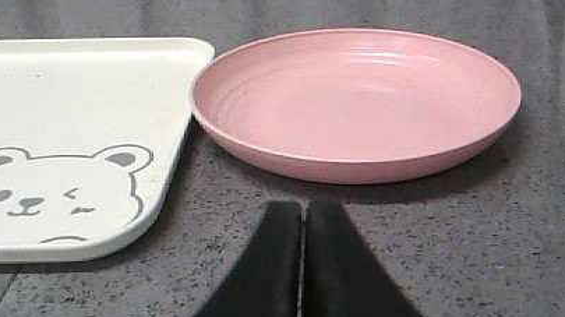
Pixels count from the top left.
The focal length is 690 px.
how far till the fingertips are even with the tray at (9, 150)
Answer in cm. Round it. 26 cm.
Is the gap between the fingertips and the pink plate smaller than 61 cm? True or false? True.
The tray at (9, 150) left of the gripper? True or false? True.
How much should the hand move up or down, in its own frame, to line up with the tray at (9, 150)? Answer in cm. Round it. 11 cm down.
